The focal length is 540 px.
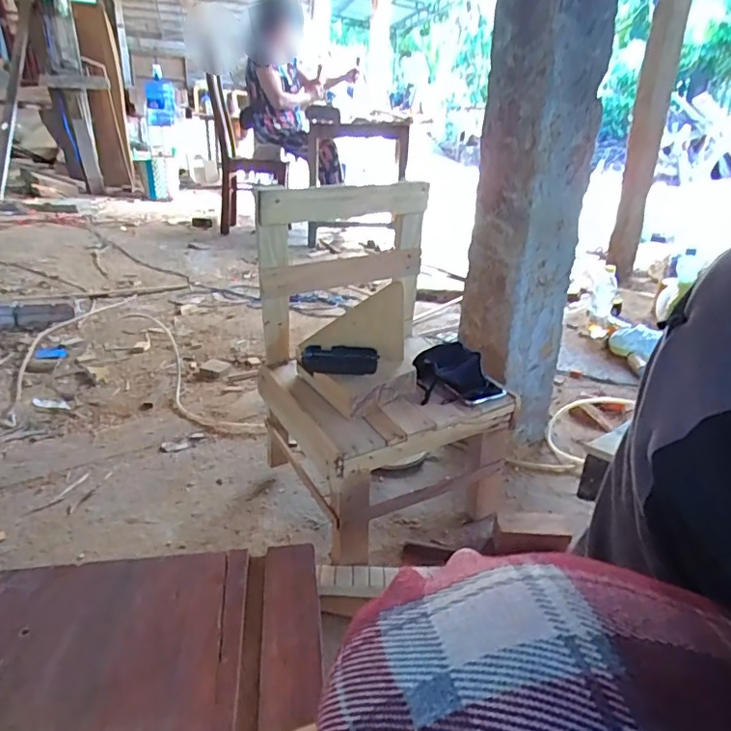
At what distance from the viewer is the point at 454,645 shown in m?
0.152

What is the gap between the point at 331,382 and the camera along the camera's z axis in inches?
31.94

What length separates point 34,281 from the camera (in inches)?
92.00

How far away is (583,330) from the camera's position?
5.854 ft

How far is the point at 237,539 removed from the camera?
2.954 feet

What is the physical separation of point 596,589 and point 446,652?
5.3 cm

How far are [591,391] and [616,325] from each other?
1.631 ft

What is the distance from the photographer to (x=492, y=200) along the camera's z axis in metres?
1.007

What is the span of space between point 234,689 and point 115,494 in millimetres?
644

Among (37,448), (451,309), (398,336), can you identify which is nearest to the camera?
(398,336)

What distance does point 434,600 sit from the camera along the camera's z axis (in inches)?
6.71

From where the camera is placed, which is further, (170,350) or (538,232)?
(170,350)

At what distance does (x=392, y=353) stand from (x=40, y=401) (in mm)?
977

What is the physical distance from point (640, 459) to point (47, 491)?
1043 millimetres

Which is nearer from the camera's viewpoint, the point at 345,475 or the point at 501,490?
the point at 345,475

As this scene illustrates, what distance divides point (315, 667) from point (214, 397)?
0.953 meters

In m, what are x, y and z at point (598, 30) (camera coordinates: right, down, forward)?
(0.383, -0.551, 0.896)

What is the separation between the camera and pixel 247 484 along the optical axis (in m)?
1.026

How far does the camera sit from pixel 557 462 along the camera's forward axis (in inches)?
44.00

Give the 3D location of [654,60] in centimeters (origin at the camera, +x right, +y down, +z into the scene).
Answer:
(123.7, -130.8, 233.3)

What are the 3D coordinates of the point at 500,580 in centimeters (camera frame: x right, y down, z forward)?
(4.2, 6.6, 16.8)

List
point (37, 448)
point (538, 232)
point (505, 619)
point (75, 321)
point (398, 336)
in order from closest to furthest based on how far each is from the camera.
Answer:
1. point (505, 619)
2. point (398, 336)
3. point (538, 232)
4. point (37, 448)
5. point (75, 321)

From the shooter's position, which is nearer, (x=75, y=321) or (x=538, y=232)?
(x=538, y=232)
